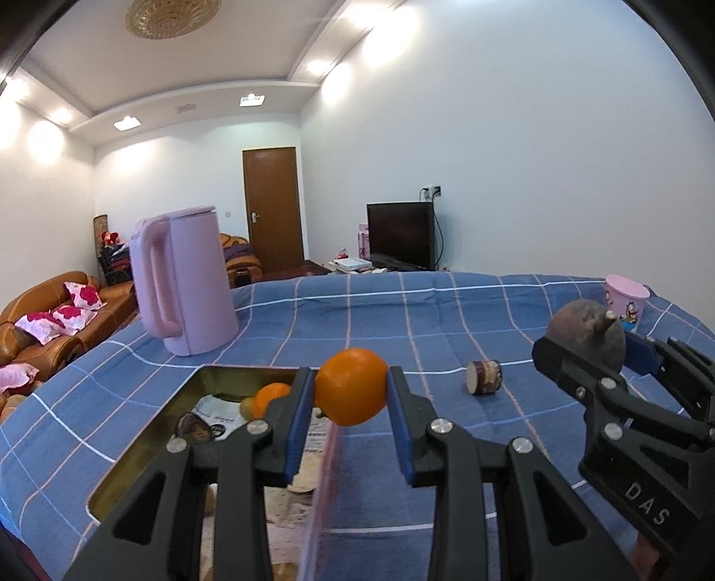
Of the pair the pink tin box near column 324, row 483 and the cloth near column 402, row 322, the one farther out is the cloth.
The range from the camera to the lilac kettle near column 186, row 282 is 0.3 m.
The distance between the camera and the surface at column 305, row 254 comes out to 4.5 m.
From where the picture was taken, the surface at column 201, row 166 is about 3.3 m away.
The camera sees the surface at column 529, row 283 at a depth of 0.4 m.
